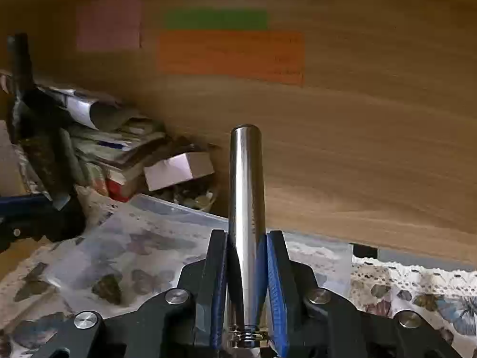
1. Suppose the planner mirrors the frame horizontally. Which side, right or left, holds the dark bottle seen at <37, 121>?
Right
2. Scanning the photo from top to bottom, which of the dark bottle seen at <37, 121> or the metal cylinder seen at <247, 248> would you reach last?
The metal cylinder
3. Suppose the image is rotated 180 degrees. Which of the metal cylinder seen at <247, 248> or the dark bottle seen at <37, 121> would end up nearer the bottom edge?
The dark bottle
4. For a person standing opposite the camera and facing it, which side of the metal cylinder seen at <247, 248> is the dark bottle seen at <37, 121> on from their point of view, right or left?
Right
